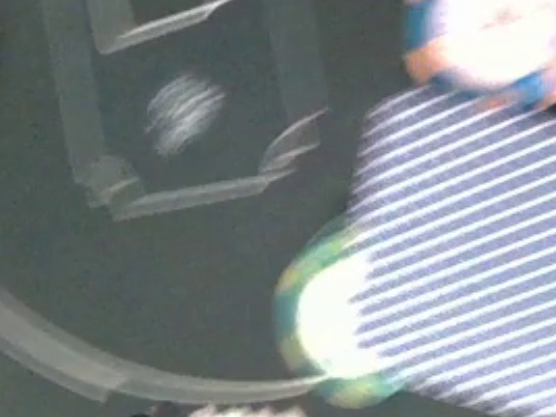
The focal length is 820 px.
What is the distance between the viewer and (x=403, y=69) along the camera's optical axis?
192mm

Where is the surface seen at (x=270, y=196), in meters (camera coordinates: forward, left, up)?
(0.223, 0.001, 0.004)

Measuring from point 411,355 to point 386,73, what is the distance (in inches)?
2.67

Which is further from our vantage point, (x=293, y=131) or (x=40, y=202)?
(x=40, y=202)

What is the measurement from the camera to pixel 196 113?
0.235m

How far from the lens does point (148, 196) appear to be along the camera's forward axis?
25.2 centimetres

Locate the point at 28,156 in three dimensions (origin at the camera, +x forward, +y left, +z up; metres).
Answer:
(0.284, 0.081, 0.018)

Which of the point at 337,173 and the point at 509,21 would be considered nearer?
the point at 509,21

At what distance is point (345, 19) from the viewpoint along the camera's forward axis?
20.1cm

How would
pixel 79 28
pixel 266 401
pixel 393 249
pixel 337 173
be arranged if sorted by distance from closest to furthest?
pixel 393 249 < pixel 337 173 < pixel 266 401 < pixel 79 28

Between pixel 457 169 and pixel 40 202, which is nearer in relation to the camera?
pixel 457 169

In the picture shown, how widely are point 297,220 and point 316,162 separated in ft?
0.056

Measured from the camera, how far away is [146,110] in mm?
247

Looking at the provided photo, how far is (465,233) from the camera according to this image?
0.596ft

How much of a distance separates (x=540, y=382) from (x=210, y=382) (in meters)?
0.104

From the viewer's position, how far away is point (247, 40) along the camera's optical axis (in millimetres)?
220

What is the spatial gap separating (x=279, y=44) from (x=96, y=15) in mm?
70

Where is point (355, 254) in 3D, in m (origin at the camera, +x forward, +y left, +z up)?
(0.189, -0.018, -0.011)

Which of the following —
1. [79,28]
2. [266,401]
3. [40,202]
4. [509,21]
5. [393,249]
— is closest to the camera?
[509,21]

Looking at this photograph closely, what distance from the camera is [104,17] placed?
252 mm

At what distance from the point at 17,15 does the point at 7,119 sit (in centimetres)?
3.5

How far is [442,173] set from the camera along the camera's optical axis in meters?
0.182

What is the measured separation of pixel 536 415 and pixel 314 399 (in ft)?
0.210
